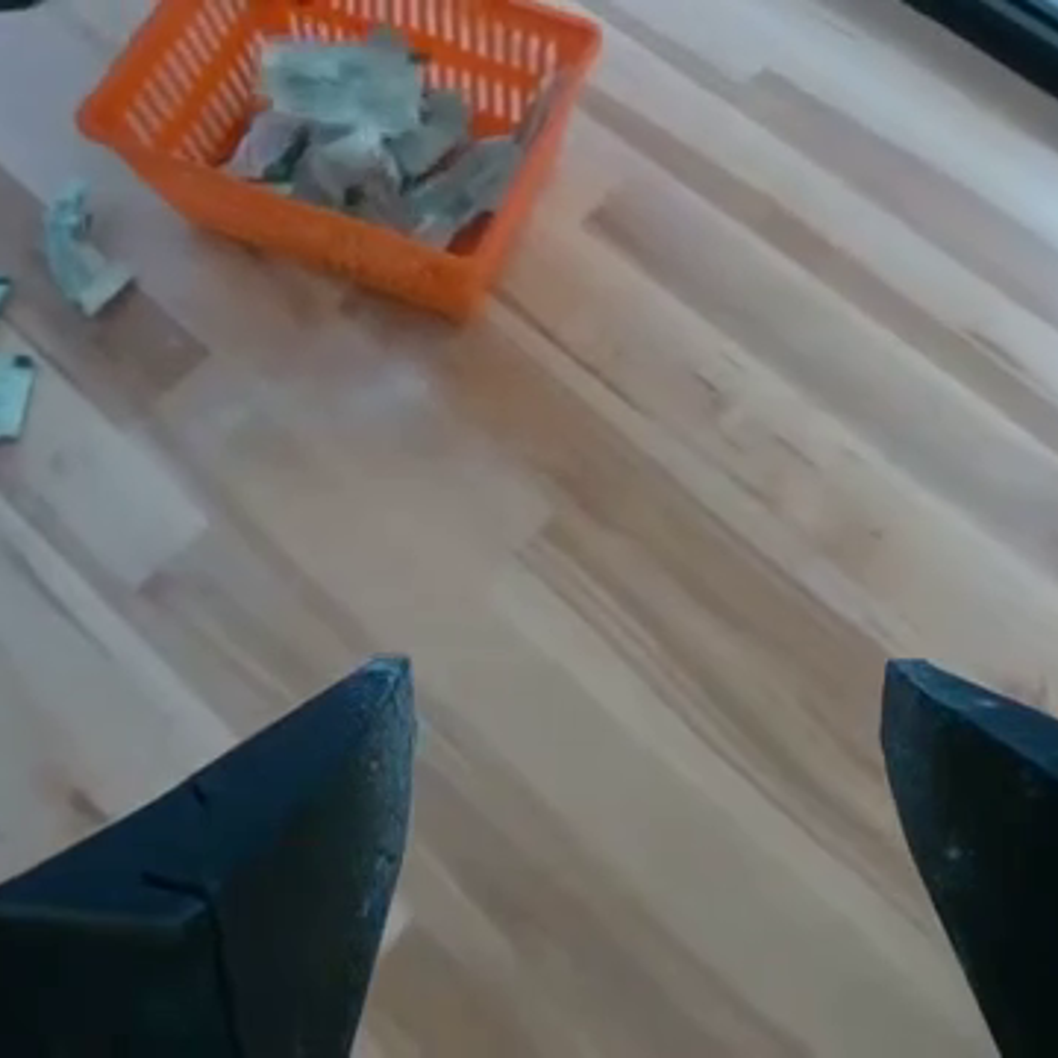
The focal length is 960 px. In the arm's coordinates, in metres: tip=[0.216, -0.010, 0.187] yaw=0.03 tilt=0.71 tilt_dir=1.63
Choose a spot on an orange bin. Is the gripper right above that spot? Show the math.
Orange bin: at (174, 104)
Going straight down, the gripper lands at: (616, 811)
Gap right in the picture ≈ -0.160 m
Gap up in the picture ≈ 0.247 m
Picture right, in the arm's axes = (cos(yaw), sin(yaw)) = (cos(0.03), sin(0.03)) = (1.000, 0.030)
Picture up, in the arm's axes = (-sin(yaw), cos(yaw)) = (-0.030, 1.000)
Move = gap right × picture right + gap up × picture up = -0.160 × (1.000, 0.030) + 0.247 × (-0.030, 1.000) = (-0.167, 0.242) m
Target = tip + move = (0.216, -0.010) + (-0.167, 0.242) = (0.049, 0.232) m
Distance to move = √((-0.167)² + 0.242²) = 0.294 m
Lined up (within 0.02 m)? 0.294 ≥ 0.02, so no
